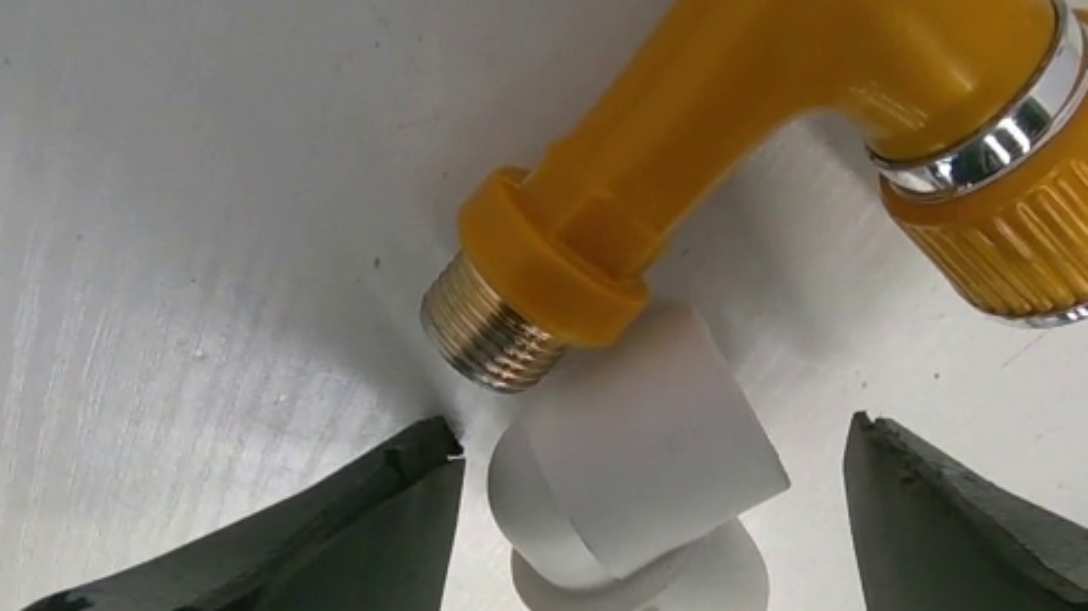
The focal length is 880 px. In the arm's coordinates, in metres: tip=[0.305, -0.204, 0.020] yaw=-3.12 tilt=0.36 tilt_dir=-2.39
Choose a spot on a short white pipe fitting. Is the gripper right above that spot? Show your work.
Short white pipe fitting: at (634, 491)
Where the gripper would land: (651, 434)
Gap right in the image ≈ -0.009 m
Gap up in the image ≈ 0.017 m (measured in the arm's xy plane; from this camera angle, the point appears below the landing spot)
Image right, in the arm's axes = (cos(yaw), sin(yaw)) = (cos(-3.12), sin(-3.12)) = (-1.000, -0.022)
Image up, in the arm's axes = (-sin(yaw), cos(yaw)) = (0.022, -1.000)
Move = gap right * image right + gap up * image up = -0.009 * (-1.000, -0.022) + 0.017 * (0.022, -1.000) = (0.009, -0.017) m
Goal = tip + move = (0.305, -0.204) + (0.009, -0.017) = (0.314, -0.221) m
Length of the move = sqrt(0.009^2 + (-0.017)^2) = 0.019 m
Lined up (within 0.02 m)? 0.019 < 0.02, so yes
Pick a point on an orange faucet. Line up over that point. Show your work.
Orange faucet: at (836, 30)
Where the gripper would land: (651, 434)
Gap right in the image ≈ 0.019 m
Gap up in the image ≈ 0.072 m
Image right, in the arm's axes = (cos(yaw), sin(yaw)) = (cos(-3.12), sin(-3.12)) = (-1.000, -0.022)
Image up, in the arm's axes = (-sin(yaw), cos(yaw)) = (0.022, -1.000)
Move = gap right * image right + gap up * image up = 0.019 * (-1.000, -0.022) + 0.072 * (0.022, -1.000) = (-0.017, -0.072) m
Goal = tip + move = (0.305, -0.204) + (-0.017, -0.072) = (0.288, -0.276) m
Length of the move = sqrt((-0.017)^2 + (-0.072)^2) = 0.074 m
Already lined up (within 0.02 m)? 0.074 >= 0.02, so no
